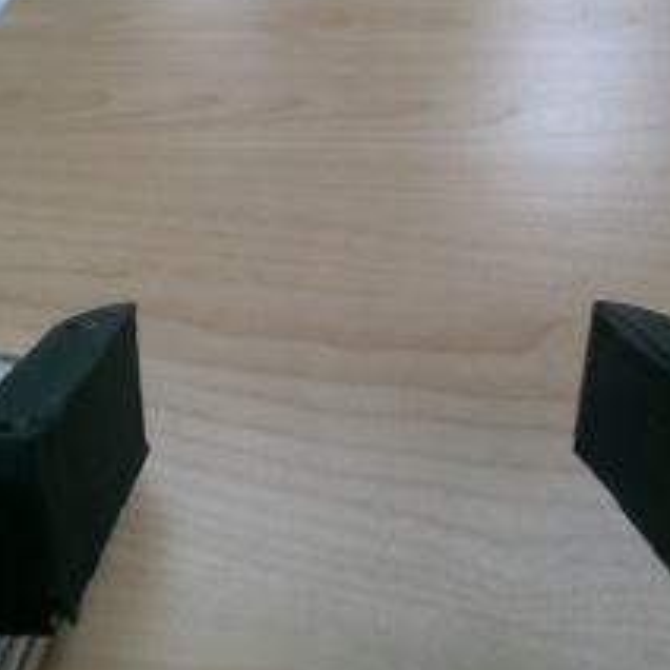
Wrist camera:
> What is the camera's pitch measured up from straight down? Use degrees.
36
